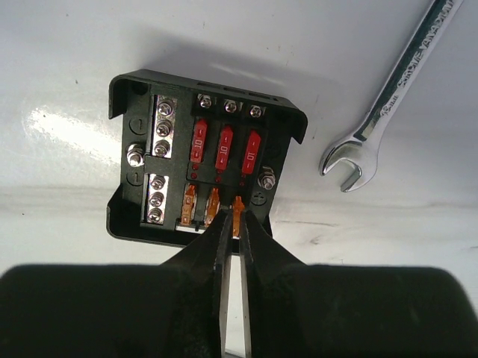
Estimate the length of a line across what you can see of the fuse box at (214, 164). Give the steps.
True span ≈ 8.2 cm
Endpoints: (122, 152), (280, 174)
Apparent span = sqrt((280 - 122)^2 + (174 - 152)^2) = 160 px
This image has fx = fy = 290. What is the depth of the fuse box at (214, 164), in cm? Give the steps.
Distance = focal length * true span / apparent span = 290 * 8.2 / 160 = 14.9 cm
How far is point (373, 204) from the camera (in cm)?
18.9
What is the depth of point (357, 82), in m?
0.156
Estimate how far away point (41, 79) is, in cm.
14.8
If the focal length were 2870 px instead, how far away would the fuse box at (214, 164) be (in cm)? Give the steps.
Distance = focal length * true span / apparent span = 2870 * 8.2 / 160 = 147.1 cm
